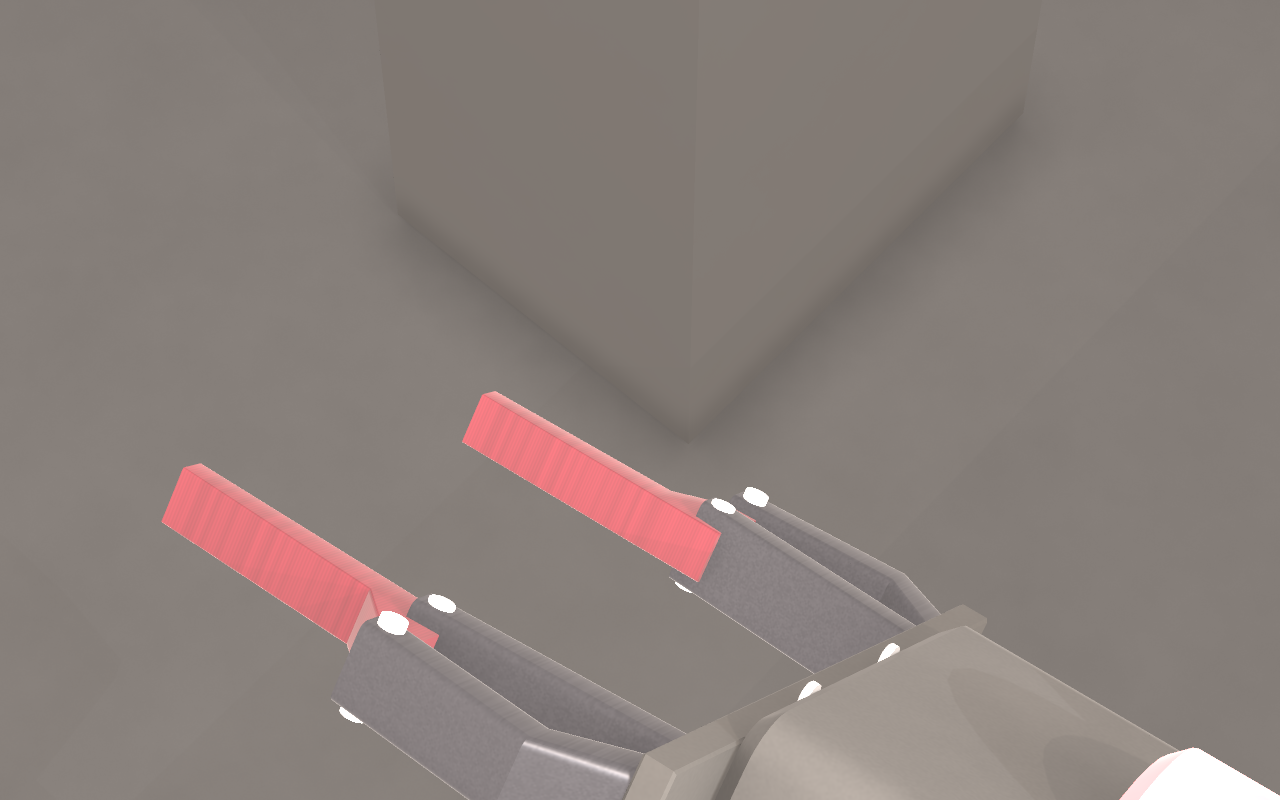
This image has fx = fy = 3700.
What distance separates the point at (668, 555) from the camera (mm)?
The point at (668, 555) has a depth from the camera of 665mm.

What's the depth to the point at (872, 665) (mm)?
By my estimate, the point at (872, 665) is 604mm from the camera.

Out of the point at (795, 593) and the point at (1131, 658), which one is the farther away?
Depth comparison of the point at (795, 593) and the point at (1131, 658): the farther is the point at (1131, 658).

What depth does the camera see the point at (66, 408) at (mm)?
The scene depth at the point at (66, 408) is 1854mm.

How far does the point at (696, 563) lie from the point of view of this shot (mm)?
Measured from the camera, the point at (696, 563) is 662mm away.

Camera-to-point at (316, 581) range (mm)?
The distance between the lens and the point at (316, 581) is 576mm.

